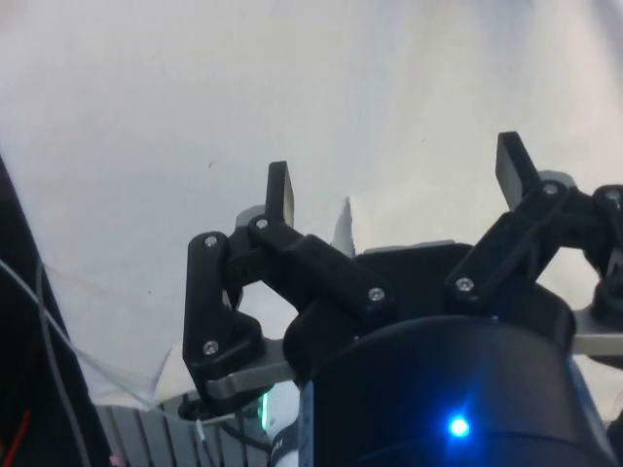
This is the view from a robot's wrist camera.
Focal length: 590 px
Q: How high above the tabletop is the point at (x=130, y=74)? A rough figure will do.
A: 0.00 meters
